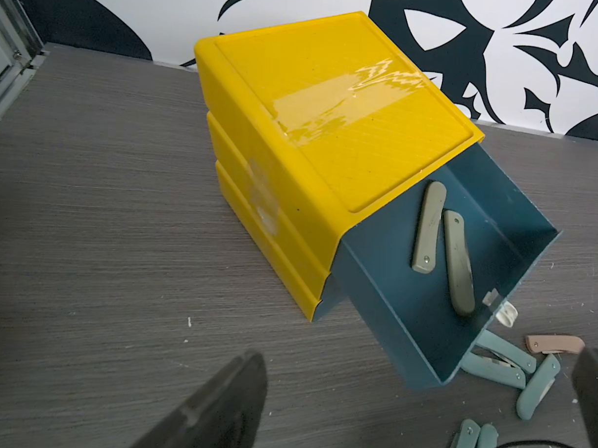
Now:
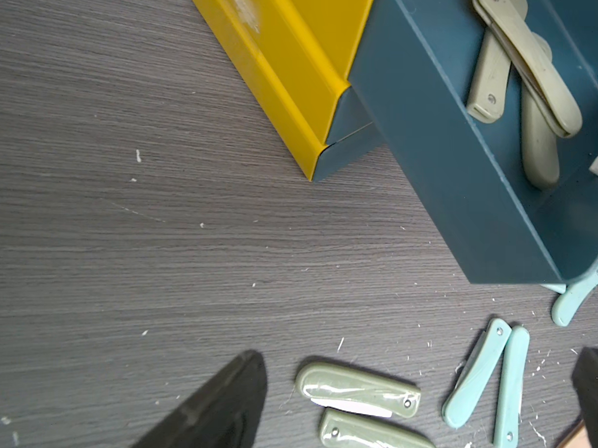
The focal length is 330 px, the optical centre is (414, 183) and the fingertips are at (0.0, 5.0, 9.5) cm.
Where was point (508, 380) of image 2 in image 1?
out of view
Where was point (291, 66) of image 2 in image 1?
[296, 257]
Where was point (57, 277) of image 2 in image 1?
[133, 425]
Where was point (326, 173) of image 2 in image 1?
[323, 313]
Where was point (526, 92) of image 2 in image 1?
[448, 250]
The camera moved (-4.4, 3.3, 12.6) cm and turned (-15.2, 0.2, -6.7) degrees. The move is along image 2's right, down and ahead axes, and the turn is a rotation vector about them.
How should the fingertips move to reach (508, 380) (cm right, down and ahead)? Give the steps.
Same point in image 1: out of view, so can't triangulate
Depth ≈ 30.3 cm
Right of the camera ≈ 8.7 cm
Down from the camera ≈ 16.9 cm
Offset = (right, down, depth) − fingertips = (8.7, 16.9, 30.3) − (0.0, 5.0, 9.5) = (8.7, 11.9, 20.8) cm
Between the fingers? no
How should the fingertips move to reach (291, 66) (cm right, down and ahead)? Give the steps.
Same point in image 1: (296, 257)
Lens distortion: small, but non-square pixels can throw off triangulation
Depth ≈ 19.4 cm
Right of the camera ≈ -7.3 cm
Down from the camera ≈ -6.5 cm
Offset = (right, down, depth) − fingertips = (-7.3, -6.5, 19.4) − (0.0, 5.0, 9.5) = (-7.3, -11.5, 9.9) cm
Between the fingers? no
